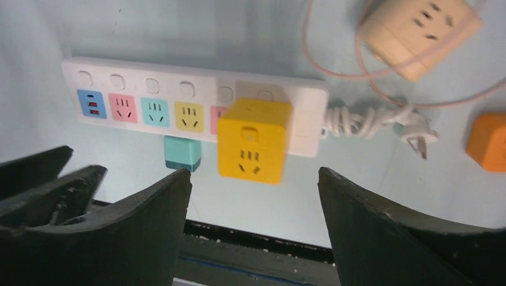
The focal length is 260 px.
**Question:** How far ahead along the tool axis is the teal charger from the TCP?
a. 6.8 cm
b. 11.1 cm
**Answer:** b

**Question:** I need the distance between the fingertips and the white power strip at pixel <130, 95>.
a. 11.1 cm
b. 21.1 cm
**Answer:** b

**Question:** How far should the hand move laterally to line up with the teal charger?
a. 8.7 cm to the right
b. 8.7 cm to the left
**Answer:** b

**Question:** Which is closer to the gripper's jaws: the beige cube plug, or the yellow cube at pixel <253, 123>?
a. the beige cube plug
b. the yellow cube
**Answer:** b

